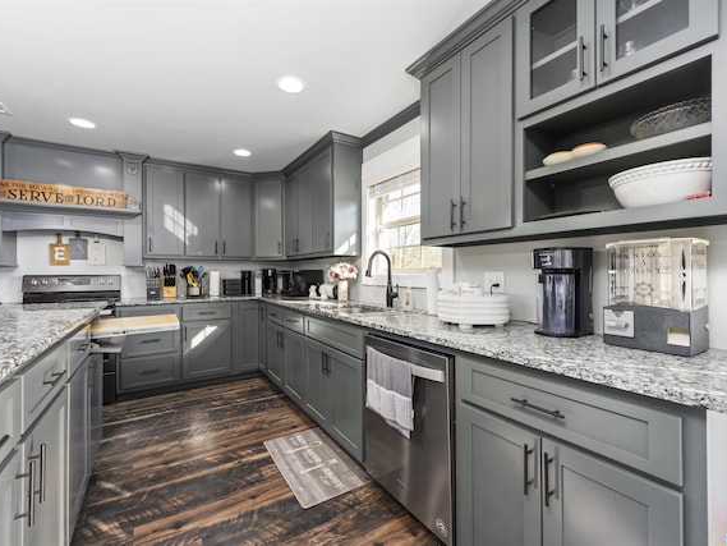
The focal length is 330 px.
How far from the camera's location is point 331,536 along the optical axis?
5.14 ft

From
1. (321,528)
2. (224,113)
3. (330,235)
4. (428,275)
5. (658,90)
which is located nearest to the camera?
(658,90)

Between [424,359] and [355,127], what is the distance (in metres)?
2.29

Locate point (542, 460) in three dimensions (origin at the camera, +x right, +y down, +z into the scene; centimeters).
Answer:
(59, 62, 112)

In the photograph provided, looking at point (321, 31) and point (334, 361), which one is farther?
point (334, 361)

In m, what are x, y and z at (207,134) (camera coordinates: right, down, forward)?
(-1.50, -1.32, 3.10)

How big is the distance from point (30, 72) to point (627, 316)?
357cm

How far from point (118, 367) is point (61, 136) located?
89.7 inches

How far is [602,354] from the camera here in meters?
1.16

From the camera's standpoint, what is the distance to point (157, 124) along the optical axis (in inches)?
112

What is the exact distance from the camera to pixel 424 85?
2069 millimetres

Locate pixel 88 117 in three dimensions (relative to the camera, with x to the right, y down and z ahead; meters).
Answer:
(-2.31, -1.31, 2.67)

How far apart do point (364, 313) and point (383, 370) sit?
2.07ft

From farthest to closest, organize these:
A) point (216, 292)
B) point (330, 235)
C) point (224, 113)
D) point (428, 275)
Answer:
point (216, 292) > point (330, 235) > point (224, 113) > point (428, 275)

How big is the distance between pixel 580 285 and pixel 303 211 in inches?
114

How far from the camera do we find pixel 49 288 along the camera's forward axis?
10.7 ft

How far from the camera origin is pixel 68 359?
139cm

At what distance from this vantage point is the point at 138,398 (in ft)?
10.7

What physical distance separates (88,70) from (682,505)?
3.42m

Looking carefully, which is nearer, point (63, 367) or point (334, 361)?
point (63, 367)

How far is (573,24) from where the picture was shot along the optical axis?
144 cm

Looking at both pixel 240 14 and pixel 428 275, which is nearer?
pixel 240 14

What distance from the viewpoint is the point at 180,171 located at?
12.6 feet
